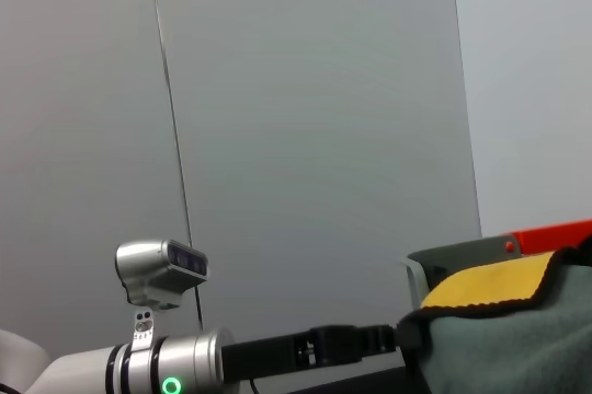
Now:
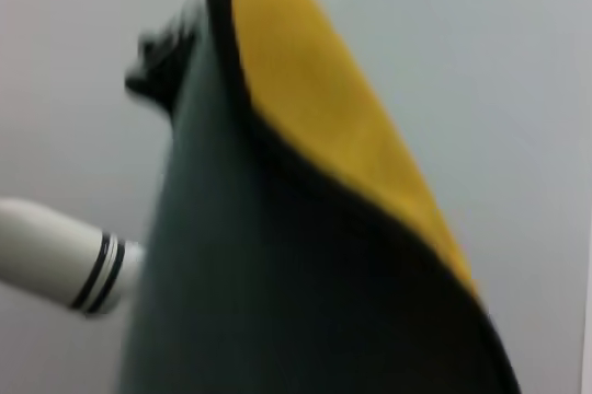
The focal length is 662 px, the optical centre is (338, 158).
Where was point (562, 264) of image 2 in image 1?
[447, 138]
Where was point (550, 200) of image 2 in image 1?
[426, 84]
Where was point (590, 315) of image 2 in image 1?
[478, 178]
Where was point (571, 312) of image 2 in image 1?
[461, 179]
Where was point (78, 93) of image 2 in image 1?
out of view
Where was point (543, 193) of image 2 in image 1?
[418, 78]
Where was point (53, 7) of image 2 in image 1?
out of view
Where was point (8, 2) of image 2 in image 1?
out of view
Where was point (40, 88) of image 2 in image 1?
out of view
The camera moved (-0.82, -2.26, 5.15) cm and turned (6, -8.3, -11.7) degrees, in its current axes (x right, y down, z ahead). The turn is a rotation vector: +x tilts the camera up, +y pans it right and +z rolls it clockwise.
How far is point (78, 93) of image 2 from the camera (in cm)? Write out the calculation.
In image 1: out of view, so can't triangulate
Depth ≈ 75.6 cm
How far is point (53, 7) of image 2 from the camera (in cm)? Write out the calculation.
In image 1: out of view, so can't triangulate
Depth ≈ 75.5 cm
